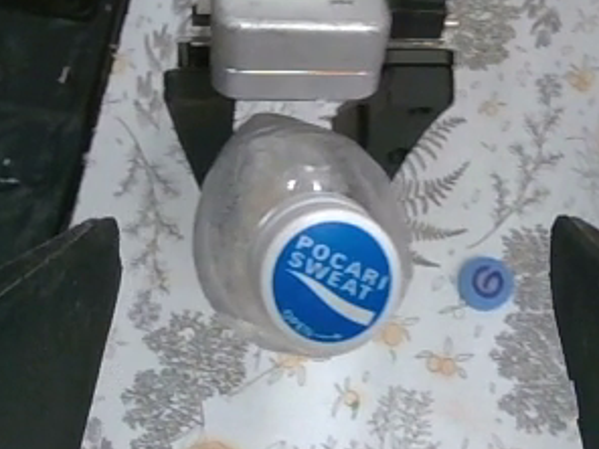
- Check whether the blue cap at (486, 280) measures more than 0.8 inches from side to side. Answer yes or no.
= yes
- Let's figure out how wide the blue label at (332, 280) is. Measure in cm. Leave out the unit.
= 2.4
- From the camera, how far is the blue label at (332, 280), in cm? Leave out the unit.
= 15.9
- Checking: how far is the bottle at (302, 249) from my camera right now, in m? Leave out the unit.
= 0.158
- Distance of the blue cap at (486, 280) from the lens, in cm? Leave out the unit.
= 46.8
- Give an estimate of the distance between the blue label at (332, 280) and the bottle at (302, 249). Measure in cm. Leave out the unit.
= 0.9
